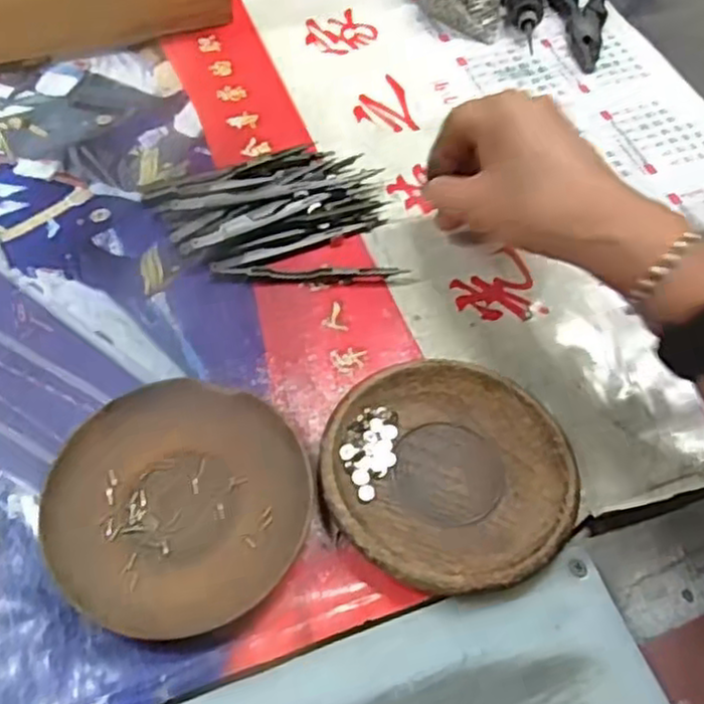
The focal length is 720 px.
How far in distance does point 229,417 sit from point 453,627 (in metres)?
0.137

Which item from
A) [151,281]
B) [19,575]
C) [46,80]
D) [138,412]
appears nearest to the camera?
[19,575]

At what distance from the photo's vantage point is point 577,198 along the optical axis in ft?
1.061

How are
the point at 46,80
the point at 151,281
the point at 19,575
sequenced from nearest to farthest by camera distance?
the point at 19,575 → the point at 151,281 → the point at 46,80

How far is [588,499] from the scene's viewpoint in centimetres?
34.6

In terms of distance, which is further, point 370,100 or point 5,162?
point 370,100

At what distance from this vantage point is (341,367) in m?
0.378

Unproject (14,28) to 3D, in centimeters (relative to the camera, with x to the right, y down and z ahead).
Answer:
(-22.0, -21.1, 46.0)

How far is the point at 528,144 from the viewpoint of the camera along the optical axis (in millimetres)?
335

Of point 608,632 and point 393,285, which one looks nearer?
point 608,632

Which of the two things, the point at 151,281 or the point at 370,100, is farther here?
the point at 370,100

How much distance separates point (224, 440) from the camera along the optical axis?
1.126 feet

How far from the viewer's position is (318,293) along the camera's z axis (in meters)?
0.402

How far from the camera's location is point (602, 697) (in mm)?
300

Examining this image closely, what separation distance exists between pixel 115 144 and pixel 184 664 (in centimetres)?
30.8

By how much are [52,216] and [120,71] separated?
0.130 metres

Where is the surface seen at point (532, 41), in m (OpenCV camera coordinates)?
(0.133, -0.230, 0.531)

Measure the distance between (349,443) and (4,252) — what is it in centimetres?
22.5

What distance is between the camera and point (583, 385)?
382 mm

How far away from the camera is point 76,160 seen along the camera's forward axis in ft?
1.438

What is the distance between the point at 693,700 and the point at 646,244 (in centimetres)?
18.9

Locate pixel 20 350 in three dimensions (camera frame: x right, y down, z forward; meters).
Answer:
(-0.172, -0.001, 0.371)

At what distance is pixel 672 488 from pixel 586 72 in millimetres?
312
